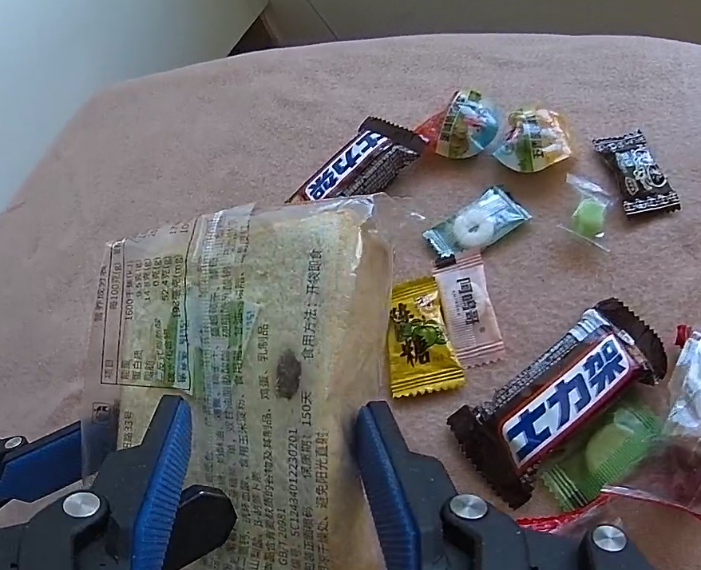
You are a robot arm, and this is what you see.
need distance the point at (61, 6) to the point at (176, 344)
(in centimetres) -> 50.6
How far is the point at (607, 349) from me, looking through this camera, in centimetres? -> 15.3
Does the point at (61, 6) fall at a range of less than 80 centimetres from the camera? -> Yes.
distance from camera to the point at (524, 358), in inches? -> 7.0
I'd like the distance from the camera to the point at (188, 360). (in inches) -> 4.7
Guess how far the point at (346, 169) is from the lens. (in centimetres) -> 23.1
